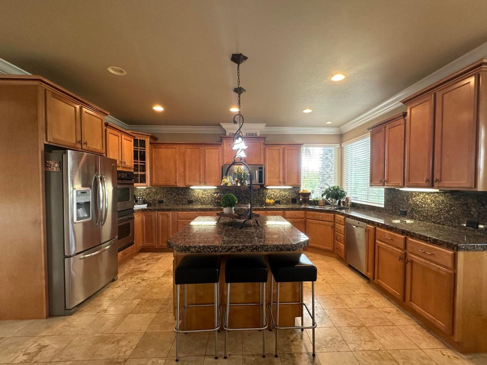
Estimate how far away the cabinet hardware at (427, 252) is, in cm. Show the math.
Edges: (418, 249), (434, 255)
True size ≈ 16.4 cm
Size in the image = √((434 - 418)² + (255 - 249)²) = 17 px
Focal length ≈ 220 px
Depth = focal length · true size / size in the image = 220 · 16.4 / 17 = 212.2 cm
